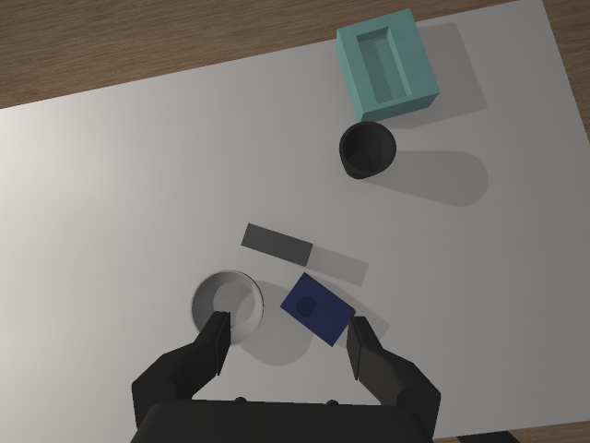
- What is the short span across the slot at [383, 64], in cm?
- 5 centimetres
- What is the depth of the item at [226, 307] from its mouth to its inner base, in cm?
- 3 centimetres
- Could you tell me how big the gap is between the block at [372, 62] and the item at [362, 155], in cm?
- 3 centimetres
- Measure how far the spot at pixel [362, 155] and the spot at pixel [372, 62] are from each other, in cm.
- 14 centimetres
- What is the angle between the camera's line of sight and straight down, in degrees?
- 8°
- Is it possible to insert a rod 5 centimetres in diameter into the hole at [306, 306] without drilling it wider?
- no
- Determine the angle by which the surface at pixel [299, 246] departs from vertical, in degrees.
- 90°
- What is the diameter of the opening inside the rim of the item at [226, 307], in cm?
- 9 centimetres
